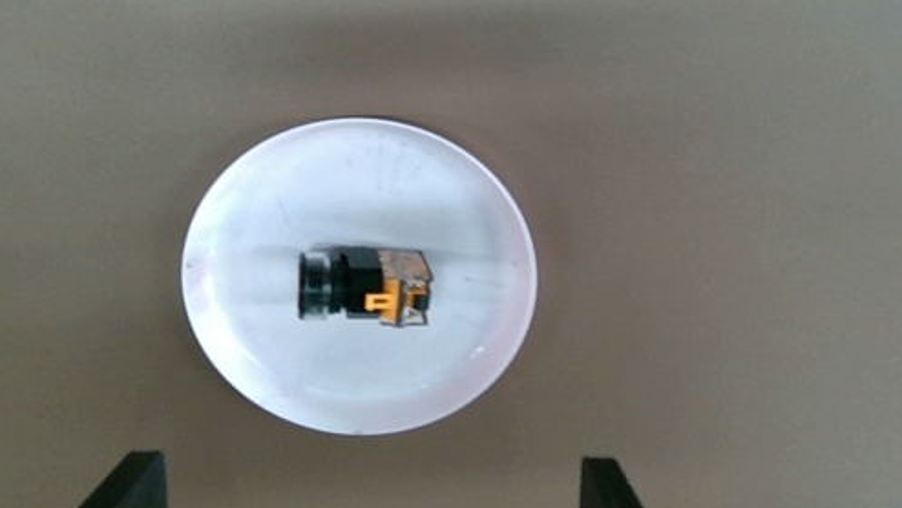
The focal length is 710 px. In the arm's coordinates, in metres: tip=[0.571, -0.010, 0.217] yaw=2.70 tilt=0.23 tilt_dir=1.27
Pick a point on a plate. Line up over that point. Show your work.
Plate: pixel (335, 181)
Going straight down, the gripper lands at: (386, 192)
Error right in the image ≈ -0.026 m
Error up in the image ≈ 0.006 m
Image right, in the arm's axes = (cos(yaw), sin(yaw)) = (cos(2.70), sin(2.70)) = (-0.904, 0.427)
Image up, in the arm's axes = (-sin(yaw), cos(yaw)) = (-0.427, -0.904)
Move = error right · image right + error up · image up = -0.026 · (-0.904, 0.427) + 0.006 · (-0.427, -0.904) = (0.021, -0.017) m
Goal = tip + move = (0.571, -0.010) + (0.021, -0.017) = (0.592, -0.027) m
Distance to move = √(0.021² + (-0.017)²) = 0.027 m
Lined up before moving (within 0.02 m)? 0.027 ≥ 0.02, so no
